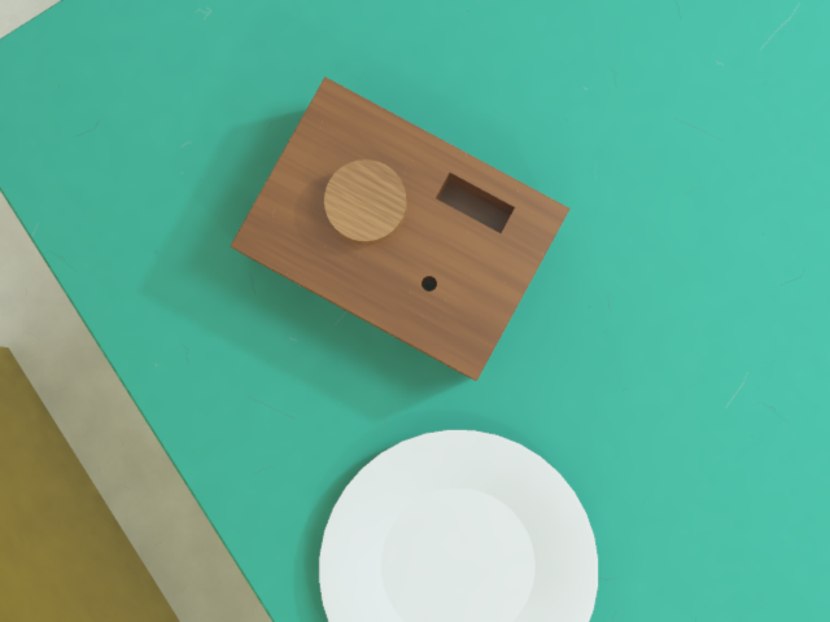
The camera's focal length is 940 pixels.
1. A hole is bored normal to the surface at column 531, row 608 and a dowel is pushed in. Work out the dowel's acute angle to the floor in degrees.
66°
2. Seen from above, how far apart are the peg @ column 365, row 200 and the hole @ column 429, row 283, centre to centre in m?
0.058 m
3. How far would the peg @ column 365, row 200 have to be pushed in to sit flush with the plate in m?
0.016 m
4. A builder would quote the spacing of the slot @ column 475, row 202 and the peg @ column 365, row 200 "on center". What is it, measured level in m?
0.062 m
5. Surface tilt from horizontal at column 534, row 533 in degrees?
24°
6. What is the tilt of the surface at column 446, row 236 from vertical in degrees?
90°
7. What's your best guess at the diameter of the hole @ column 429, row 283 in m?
0.009 m
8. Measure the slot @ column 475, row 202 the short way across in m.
0.017 m
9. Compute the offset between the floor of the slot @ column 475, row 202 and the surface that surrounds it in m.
0.029 m
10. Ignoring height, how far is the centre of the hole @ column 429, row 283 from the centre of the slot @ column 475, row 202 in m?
0.054 m
